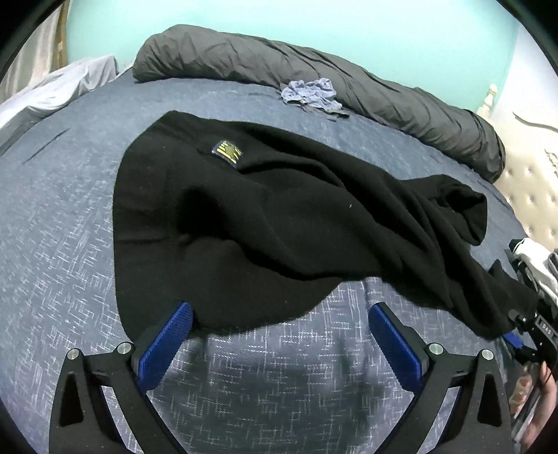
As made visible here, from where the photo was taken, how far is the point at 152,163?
13.4cm

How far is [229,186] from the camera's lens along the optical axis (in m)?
0.141

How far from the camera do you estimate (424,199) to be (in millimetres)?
189

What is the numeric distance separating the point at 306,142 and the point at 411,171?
1.332ft

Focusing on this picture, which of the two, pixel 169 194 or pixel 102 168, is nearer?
pixel 169 194

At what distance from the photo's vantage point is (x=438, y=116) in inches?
23.92

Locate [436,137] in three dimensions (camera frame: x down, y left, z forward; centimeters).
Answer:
(-41.1, -64.2, 63.4)

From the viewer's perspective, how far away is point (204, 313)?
5.34 inches

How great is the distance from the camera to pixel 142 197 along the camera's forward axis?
5.26 inches

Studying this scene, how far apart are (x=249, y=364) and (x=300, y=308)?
0.198 feet

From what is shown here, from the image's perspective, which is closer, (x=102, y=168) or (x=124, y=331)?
(x=124, y=331)

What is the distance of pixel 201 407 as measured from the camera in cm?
10.9

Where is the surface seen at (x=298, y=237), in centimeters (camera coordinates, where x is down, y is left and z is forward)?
(0.0, -1.5, 16.6)

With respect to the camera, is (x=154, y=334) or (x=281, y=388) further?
(x=281, y=388)

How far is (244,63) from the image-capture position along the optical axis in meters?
0.539

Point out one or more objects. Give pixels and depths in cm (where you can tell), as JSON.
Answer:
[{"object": "black sweater", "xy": [279, 217], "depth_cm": 16.3}, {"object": "crumpled blue-grey cloth", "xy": [310, 94], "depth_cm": 54.9}, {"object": "rolled grey duvet", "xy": [314, 73], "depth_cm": 57.6}, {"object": "yellow label", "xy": [228, 152], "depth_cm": 17.5}, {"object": "blue bedcover", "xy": [62, 244]}, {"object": "tufted headboard", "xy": [533, 195]}]

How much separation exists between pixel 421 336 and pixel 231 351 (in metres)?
0.190

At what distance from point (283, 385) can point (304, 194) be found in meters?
0.146
